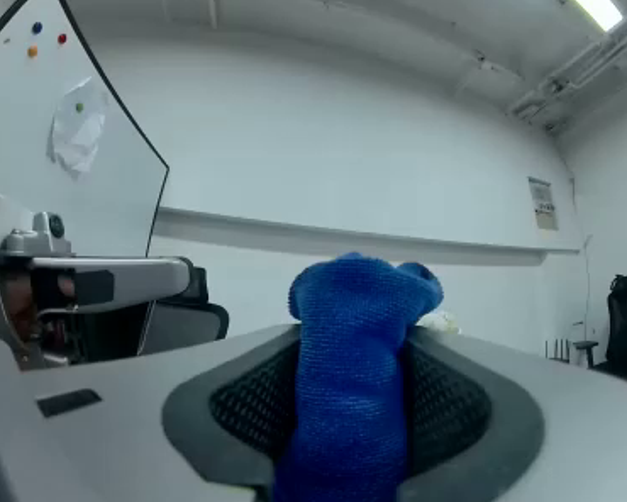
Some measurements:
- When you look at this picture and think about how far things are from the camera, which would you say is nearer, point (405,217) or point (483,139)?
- Point (405,217) is nearer the lens.
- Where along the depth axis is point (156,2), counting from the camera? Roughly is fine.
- It's about 138 centimetres away.
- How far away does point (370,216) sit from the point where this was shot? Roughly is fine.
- That's 158 centimetres.
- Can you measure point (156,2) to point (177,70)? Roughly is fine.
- My estimate is 77 centimetres.
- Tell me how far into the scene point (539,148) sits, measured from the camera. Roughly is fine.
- Roughly 205 centimetres.
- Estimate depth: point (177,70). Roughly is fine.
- Its depth is about 151 centimetres.
